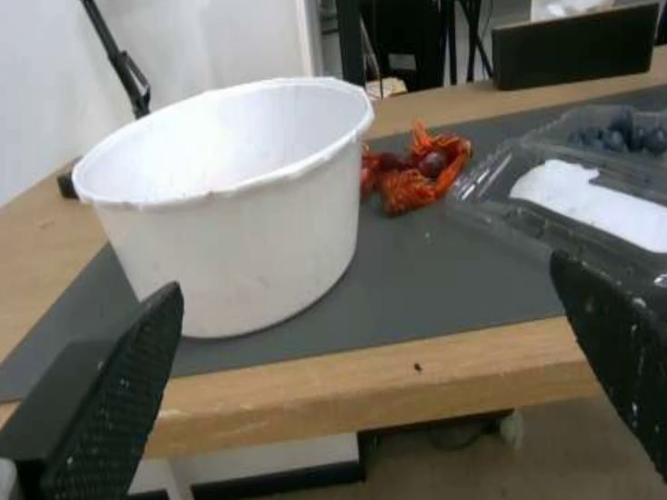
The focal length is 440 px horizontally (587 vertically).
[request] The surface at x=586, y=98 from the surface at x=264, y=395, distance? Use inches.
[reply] 23.6 in
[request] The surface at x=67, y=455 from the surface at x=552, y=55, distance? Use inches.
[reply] 31.7 in
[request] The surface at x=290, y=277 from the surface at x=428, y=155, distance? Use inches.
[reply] 9.3 in
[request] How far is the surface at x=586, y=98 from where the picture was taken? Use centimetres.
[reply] 64.0 cm
